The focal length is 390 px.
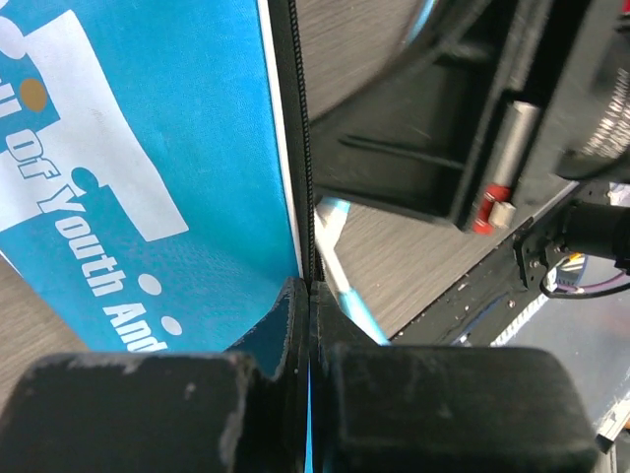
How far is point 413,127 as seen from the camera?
0.482 feet

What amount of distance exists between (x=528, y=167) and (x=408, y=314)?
10.12 inches

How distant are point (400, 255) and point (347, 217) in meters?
0.071

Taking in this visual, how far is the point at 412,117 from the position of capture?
0.477 ft

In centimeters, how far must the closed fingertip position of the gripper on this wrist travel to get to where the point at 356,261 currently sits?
17.8

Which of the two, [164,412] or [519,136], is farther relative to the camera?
[519,136]

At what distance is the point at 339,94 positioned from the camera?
0.930 ft

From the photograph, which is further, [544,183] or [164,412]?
[544,183]

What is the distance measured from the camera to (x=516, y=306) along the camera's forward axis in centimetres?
46.2

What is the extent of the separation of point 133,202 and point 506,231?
0.397 m

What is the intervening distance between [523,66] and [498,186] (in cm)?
4.0

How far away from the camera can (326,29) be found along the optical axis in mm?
268

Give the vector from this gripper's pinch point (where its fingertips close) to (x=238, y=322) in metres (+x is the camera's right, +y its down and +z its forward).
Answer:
(-0.029, 0.017, 0.014)

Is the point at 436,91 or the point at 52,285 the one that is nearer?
the point at 436,91

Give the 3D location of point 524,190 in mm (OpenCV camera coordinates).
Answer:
(74, -17, 136)

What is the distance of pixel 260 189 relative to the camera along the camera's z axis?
5.35 inches

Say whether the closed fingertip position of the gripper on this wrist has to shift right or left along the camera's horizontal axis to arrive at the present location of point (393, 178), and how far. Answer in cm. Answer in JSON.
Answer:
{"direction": "right", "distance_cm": 3.5}

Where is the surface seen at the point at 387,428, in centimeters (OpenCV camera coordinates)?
(0.6, 1.5, 3.0)

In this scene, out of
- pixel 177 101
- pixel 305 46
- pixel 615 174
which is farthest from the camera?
pixel 305 46

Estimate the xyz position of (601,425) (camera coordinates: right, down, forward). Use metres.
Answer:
(0.519, 0.338, 0.694)

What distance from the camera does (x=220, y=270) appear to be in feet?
0.510

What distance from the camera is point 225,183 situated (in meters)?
0.138

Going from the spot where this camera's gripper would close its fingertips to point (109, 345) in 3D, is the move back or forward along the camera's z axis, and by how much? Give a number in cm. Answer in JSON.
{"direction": "forward", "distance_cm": 4.5}

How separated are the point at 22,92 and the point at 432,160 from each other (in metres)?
0.153

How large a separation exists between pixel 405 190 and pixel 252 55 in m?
0.078

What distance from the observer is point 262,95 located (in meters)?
0.123

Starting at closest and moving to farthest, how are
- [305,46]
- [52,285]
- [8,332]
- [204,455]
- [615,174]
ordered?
[204,455] → [615,174] → [52,285] → [8,332] → [305,46]
